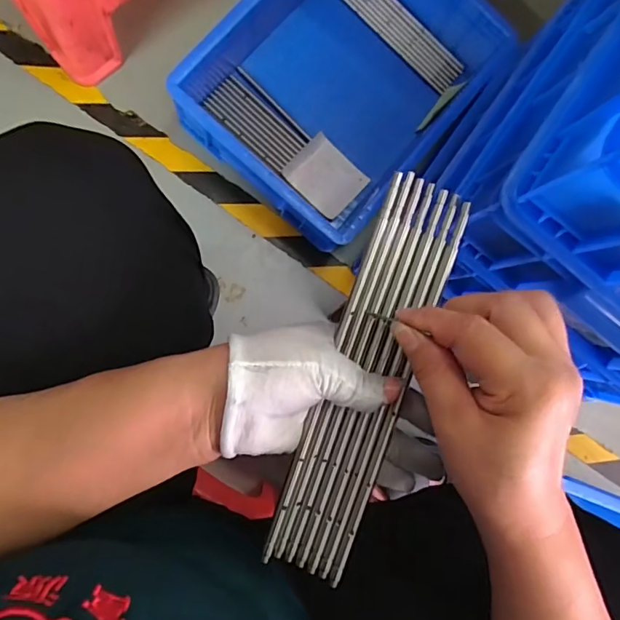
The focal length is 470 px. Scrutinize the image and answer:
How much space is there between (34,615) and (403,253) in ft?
0.801

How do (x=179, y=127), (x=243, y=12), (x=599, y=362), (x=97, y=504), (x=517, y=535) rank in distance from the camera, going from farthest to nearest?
(x=179, y=127) → (x=243, y=12) → (x=599, y=362) → (x=97, y=504) → (x=517, y=535)

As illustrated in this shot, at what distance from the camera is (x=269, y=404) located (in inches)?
9.84

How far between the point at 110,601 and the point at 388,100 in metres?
0.734

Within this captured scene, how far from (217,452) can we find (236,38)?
0.570 meters

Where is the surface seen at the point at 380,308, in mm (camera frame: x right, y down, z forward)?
(44, -1, 290)

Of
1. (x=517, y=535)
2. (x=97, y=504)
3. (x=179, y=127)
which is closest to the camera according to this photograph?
(x=517, y=535)

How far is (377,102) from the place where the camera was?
731 millimetres

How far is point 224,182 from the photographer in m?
0.692

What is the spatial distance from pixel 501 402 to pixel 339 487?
12.4cm

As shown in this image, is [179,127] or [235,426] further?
[179,127]

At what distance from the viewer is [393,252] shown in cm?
28.7

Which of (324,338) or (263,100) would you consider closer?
(324,338)

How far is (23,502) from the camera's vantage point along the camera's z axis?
0.236 metres

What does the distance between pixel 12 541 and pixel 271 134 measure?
59.2cm

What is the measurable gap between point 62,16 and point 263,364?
1.719 feet

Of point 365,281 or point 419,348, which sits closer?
point 419,348

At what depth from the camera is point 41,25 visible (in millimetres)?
567

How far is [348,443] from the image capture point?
11.59 inches

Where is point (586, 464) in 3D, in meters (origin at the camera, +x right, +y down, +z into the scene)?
(0.455, 0.255, 0.770)

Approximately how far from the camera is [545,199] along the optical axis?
0.962 feet

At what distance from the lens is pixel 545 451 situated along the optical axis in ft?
0.733

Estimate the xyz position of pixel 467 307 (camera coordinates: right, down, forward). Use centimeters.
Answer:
(8.5, -0.1, 25.1)
